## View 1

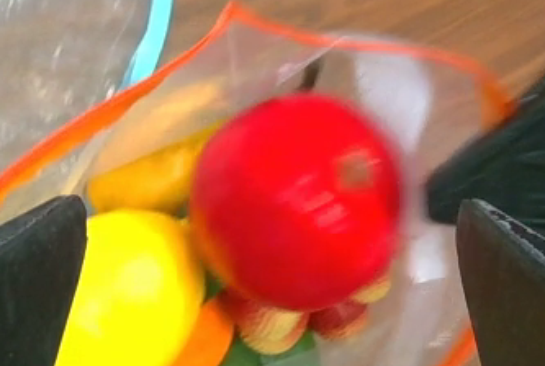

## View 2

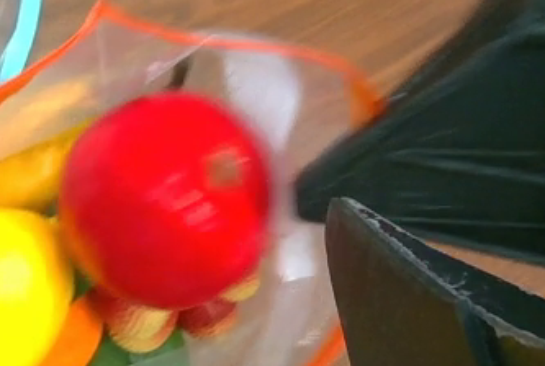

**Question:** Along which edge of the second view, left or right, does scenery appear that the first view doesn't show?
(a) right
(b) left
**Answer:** a

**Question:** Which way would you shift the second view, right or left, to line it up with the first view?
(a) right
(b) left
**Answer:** a

